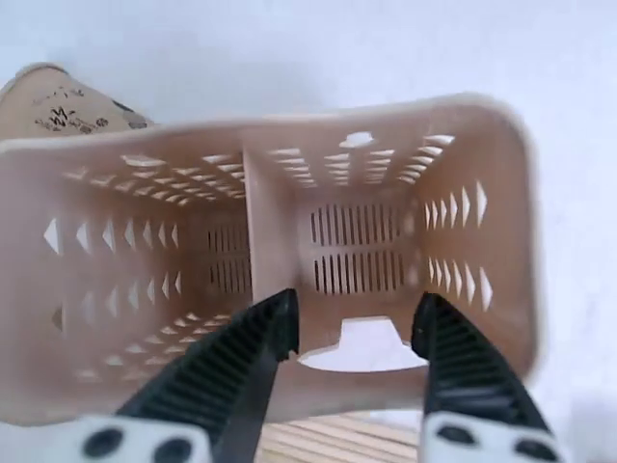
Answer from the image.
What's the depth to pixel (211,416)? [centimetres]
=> 8.3cm
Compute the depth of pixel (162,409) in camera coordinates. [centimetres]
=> 8.3cm
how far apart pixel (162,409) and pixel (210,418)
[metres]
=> 0.009m
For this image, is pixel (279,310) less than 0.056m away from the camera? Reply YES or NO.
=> NO
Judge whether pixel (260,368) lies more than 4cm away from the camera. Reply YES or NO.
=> YES
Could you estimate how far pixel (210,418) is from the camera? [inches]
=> 3.2in
